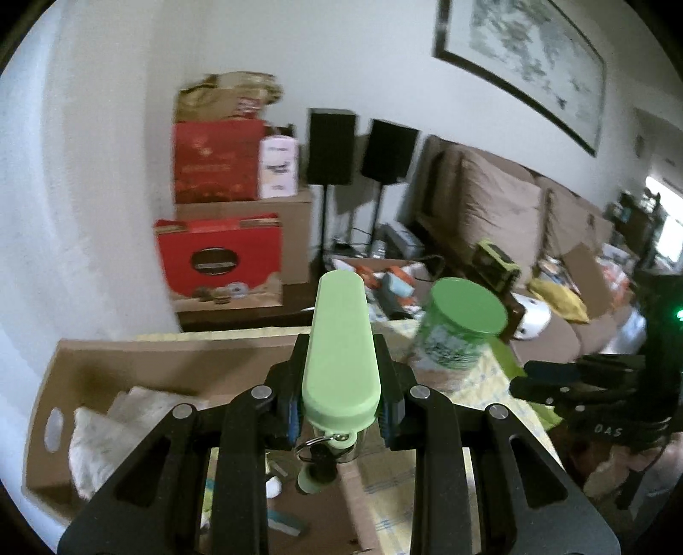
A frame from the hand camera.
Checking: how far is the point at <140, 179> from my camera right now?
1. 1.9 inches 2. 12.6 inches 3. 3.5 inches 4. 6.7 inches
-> 2
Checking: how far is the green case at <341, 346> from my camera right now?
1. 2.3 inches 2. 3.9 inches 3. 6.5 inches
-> 2
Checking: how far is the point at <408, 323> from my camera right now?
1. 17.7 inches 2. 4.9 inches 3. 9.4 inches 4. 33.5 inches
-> 1
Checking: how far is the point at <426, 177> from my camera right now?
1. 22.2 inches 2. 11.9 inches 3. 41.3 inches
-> 3
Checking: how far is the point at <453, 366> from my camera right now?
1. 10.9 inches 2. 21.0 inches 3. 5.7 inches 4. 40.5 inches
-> 1
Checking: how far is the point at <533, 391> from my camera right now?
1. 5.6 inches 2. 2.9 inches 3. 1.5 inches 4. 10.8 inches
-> 1
